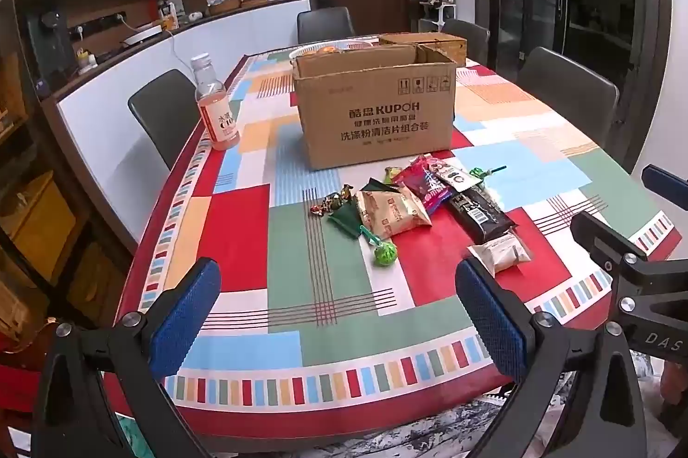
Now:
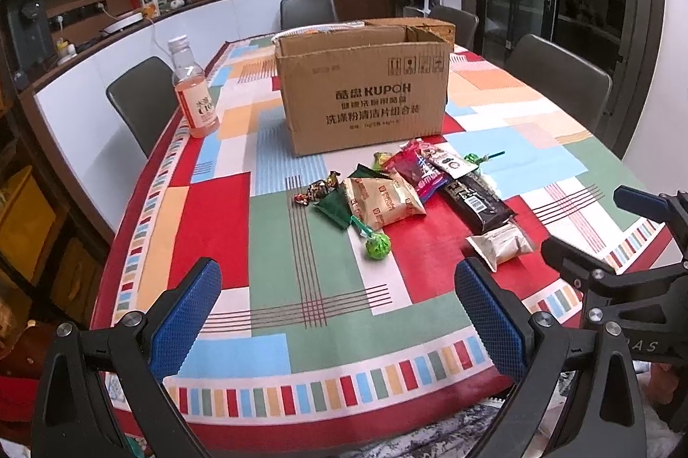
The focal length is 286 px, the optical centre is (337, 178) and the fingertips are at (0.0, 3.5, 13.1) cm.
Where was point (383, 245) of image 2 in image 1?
[390, 252]
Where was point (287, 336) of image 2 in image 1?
[300, 333]
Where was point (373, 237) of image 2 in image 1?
[381, 245]
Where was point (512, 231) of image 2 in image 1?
[511, 241]
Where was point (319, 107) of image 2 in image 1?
[334, 125]
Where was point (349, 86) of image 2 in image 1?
[362, 105]
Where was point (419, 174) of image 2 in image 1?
[426, 188]
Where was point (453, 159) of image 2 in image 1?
[458, 173]
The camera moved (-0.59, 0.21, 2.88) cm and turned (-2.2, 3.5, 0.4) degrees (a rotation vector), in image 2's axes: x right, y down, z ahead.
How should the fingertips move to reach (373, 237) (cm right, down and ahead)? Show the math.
Match in image 1: (381, 245)
Lens distortion: too large to triangulate
Depth by eye ≈ 26.6 cm
Right of the camera = (x − centre x) × depth ÷ focal length = (373 − 337) × 26.6 ÷ 286 = 3.3 cm
Down from the camera = (y − centre y) × depth ÷ focal length = (237 − 178) × 26.6 ÷ 286 = 5.5 cm
From the fingertips = (right, down, depth) − fingertips = (3.3, 5.5, 26.6) − (0.0, 3.5, 13.1) = (3.3, 2.0, 13.5) cm
If I closed now, would that point be between the fingertips? no
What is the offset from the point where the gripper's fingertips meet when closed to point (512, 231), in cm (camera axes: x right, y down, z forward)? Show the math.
Match in image 1: (511, 241)
Lens distortion: large, but it mostly cancels out here
Without the rotation = (511, 241) rotated by (2.2, -3.5, -0.4) degrees = (487, 227)
Shift in x = 487 − 512 = -25 px
Pixels from centre = 487 − 337 = 150 px
Depth = (focal length × move right − pixels from centre × move ahead) ÷ shift = (286 × (-0.59) − 150 × 2.88) ÷ (-25) = (-168.74 − 432) ÷ (-25) = -600.74 ÷ (-25) = 24.0 cm
Right of the camera ≈ 17.3 cm
Down from the camera ≈ 5.2 cm
From the fingertips = (right, down, depth) − fingertips = (17.3, 5.2, 24.0) − (0.0, 3.5, 13.1) = (17.3, 1.7, 10.9) cm
If I closed now, would that point be between the fingertips? no
